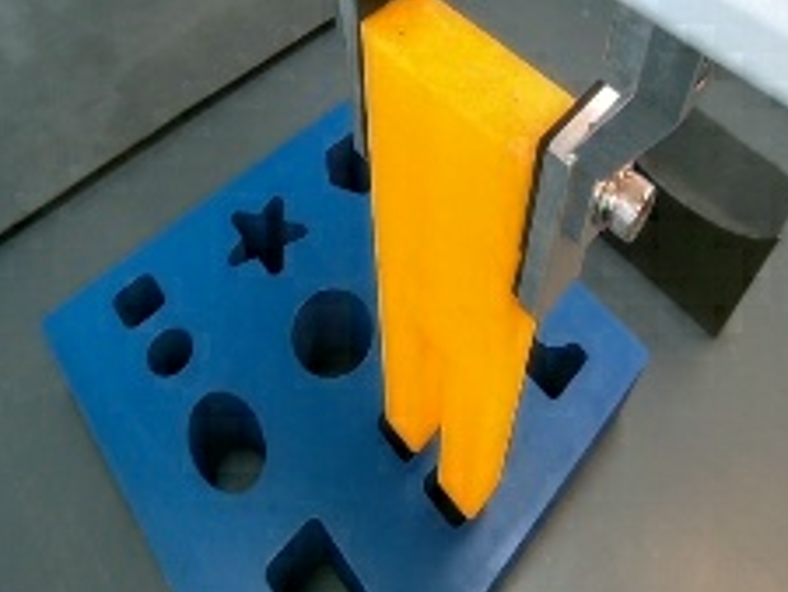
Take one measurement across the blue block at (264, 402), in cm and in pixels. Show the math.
Actual size ≈ 23.1 cm
Edges: (103, 281), (498, 577)
Size in the image = √((498 − 103)² + (577 − 281)²) = 494 px
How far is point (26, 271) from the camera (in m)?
0.352
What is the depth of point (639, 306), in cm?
36.3
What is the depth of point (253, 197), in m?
0.322
